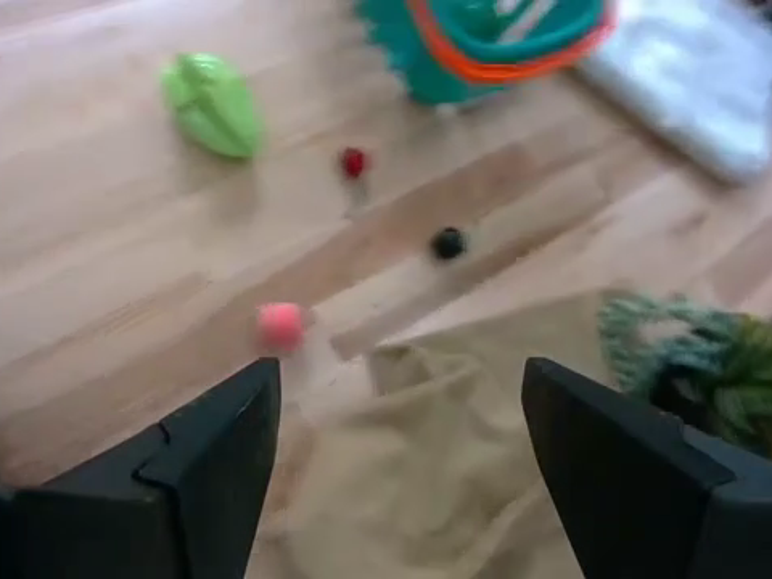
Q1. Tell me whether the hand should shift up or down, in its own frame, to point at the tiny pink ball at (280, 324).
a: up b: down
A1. b

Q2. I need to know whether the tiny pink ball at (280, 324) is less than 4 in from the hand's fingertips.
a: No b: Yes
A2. a

